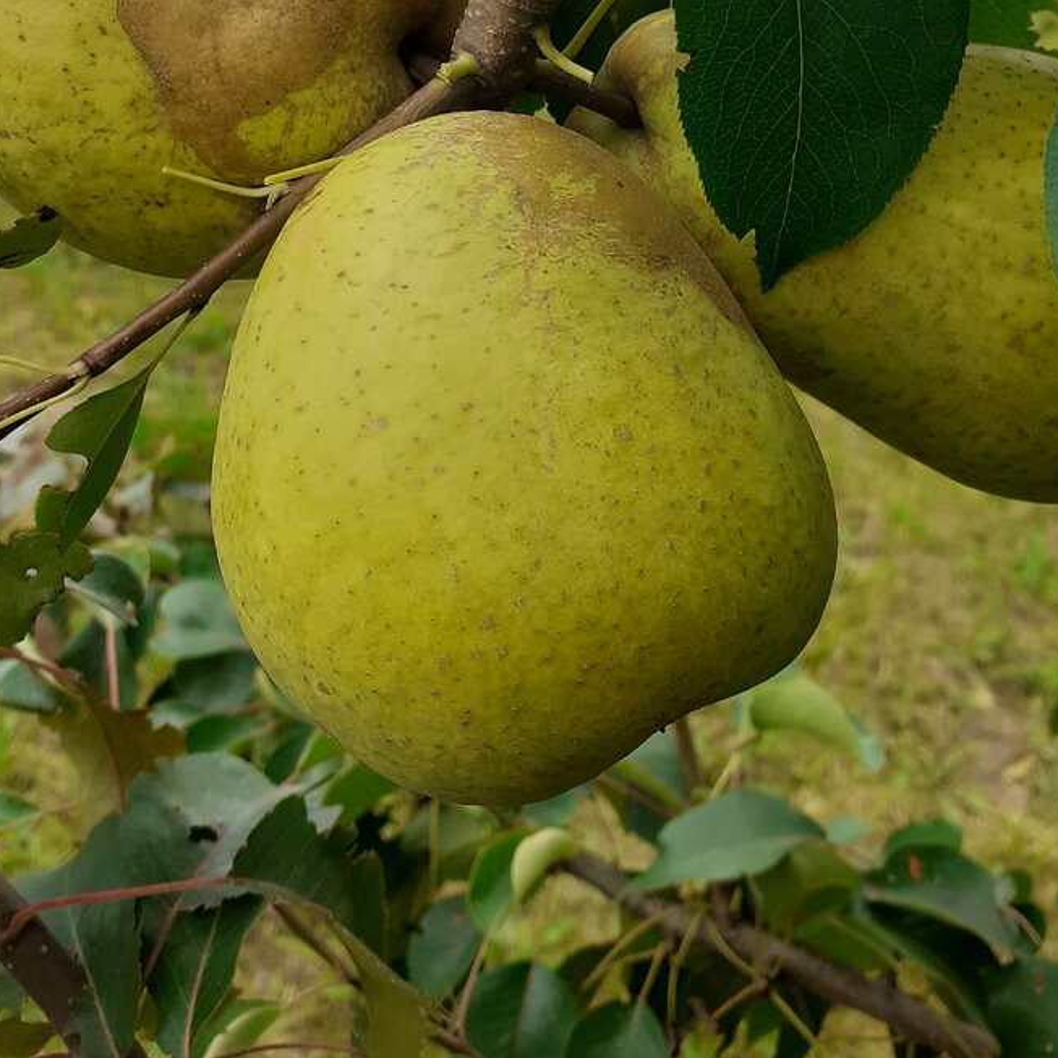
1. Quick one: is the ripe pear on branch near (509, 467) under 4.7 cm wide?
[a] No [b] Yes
a
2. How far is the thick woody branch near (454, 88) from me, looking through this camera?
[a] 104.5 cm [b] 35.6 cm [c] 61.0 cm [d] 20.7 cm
b
